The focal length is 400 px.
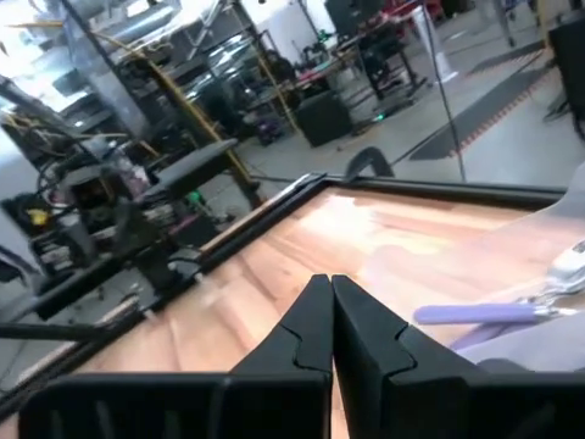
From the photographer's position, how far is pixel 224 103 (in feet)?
17.468

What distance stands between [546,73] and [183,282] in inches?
137.86

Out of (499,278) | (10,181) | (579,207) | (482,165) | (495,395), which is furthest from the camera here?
(10,181)

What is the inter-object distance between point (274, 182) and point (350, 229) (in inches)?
148.79

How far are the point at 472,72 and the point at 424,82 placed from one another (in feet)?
1.952

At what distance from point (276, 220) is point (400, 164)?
2.548 meters

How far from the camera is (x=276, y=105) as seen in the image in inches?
214.34

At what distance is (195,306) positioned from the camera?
648mm

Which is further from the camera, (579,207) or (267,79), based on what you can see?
(267,79)

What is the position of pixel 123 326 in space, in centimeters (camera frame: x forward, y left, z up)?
(70.9, 30.2, -19.1)

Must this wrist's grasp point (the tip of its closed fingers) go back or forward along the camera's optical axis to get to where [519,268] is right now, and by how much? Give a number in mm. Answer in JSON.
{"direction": "forward", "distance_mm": 234}

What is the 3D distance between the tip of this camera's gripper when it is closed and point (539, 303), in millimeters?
262

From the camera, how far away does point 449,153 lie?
9.269 feet

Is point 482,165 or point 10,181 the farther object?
point 10,181

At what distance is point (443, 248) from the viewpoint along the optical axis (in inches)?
16.88

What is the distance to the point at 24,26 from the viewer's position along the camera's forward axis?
386.7 centimetres

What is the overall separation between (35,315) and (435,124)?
3296 millimetres

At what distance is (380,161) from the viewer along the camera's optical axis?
0.743m

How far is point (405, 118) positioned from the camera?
4129mm

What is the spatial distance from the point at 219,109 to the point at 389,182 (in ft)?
16.548

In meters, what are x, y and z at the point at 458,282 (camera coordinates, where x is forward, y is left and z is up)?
(0.369, -0.157, -0.059)

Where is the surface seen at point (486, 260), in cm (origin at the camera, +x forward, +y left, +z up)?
(37.5, -18.7, -3.9)

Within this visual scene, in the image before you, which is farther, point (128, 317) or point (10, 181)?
point (10, 181)

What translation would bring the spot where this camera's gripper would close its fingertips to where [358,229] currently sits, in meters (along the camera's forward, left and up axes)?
(0.466, -0.085, 0.004)

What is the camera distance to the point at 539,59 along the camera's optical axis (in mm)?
3485

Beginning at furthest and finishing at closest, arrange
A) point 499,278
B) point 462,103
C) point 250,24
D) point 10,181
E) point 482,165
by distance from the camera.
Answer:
1. point 250,24
2. point 10,181
3. point 462,103
4. point 482,165
5. point 499,278

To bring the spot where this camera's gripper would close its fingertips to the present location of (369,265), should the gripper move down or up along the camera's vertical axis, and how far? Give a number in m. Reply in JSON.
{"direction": "down", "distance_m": 0.036}
